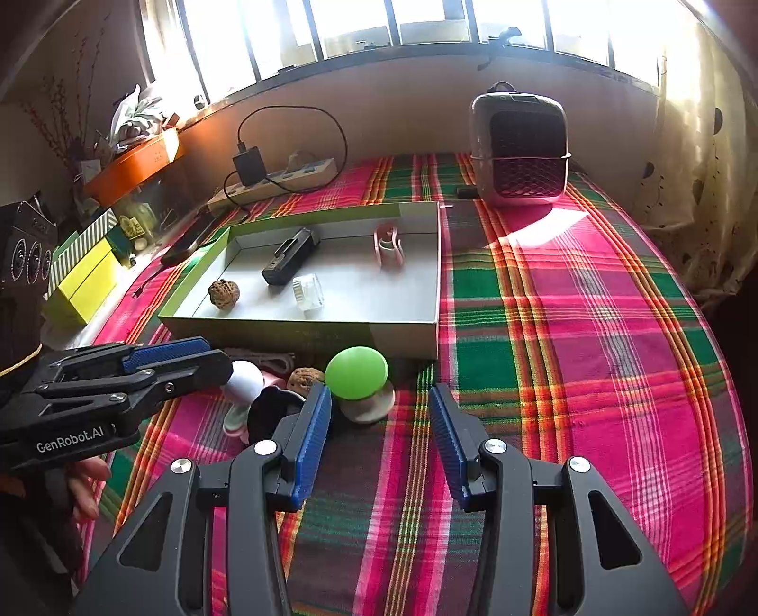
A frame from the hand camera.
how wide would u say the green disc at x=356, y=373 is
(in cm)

That'd be about 3.3 cm.

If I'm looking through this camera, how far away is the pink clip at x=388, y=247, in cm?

25.0 cm, roughly.

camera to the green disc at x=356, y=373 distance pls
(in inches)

It's about 5.8 in away.

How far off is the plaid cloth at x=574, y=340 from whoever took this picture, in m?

Maybe 0.166 m.

